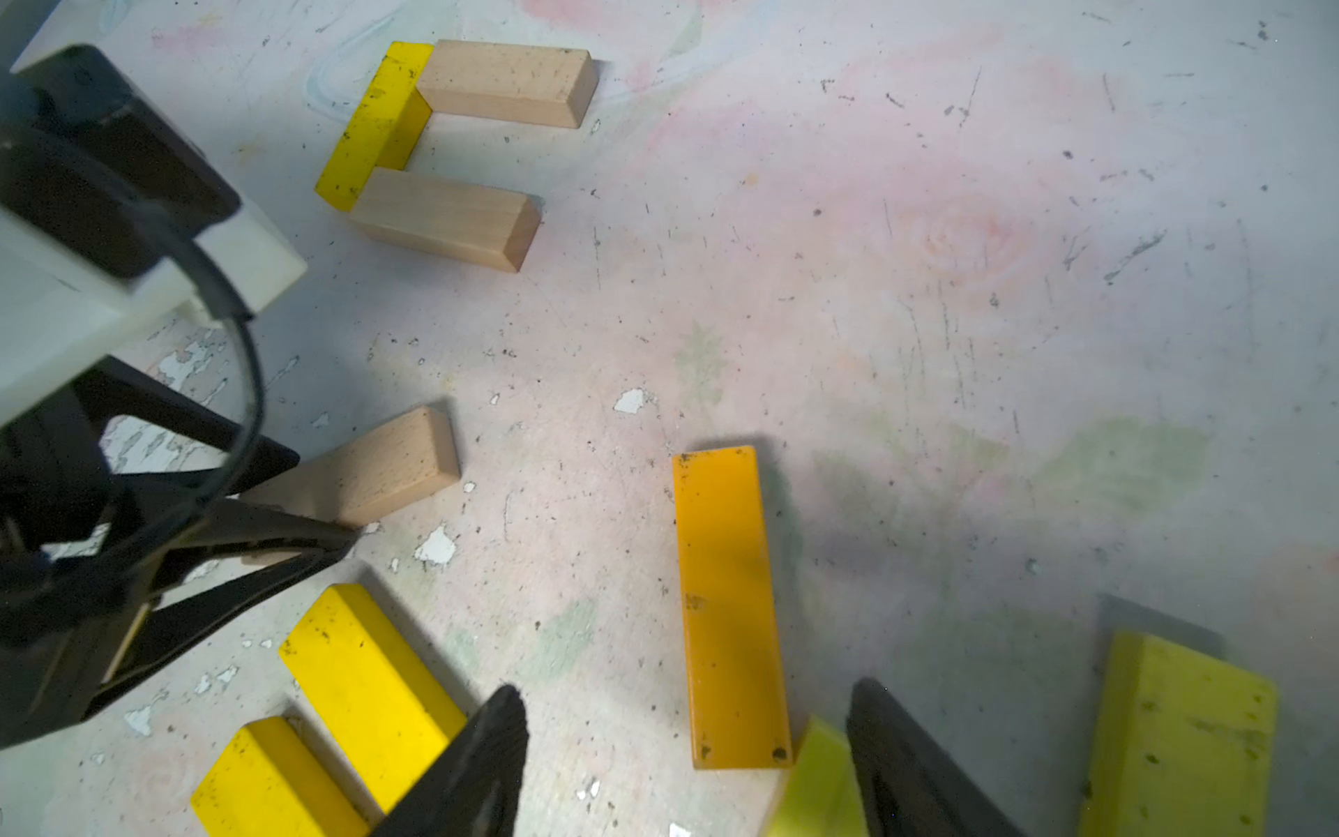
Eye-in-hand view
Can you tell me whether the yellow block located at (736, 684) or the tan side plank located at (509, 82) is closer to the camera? yellow block
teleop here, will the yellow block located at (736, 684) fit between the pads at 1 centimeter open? No
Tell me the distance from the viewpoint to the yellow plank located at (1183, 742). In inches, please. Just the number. 4.7
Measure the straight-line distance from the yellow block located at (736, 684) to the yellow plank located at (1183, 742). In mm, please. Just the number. 114
